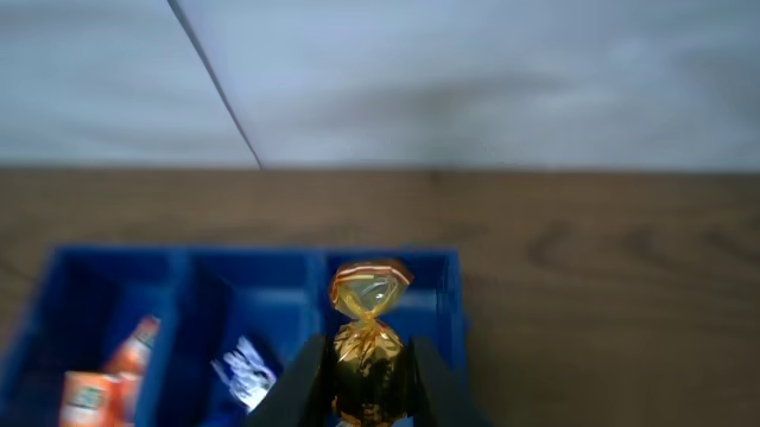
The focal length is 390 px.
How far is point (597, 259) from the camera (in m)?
0.352
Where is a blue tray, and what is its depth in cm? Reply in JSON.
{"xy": [222, 292], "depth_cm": 32.3}
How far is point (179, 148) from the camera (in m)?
0.364
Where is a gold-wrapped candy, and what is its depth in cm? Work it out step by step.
Position in the image: (371, 284)
Opposite edges: (334, 343), (401, 343)
Span in the image = 401 - 334 = 67 px
True span: about 1.5 cm
Depth = focal length * true span / span in the image = 390 * 1.5 / 67 = 8.7 cm
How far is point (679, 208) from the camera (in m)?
0.372
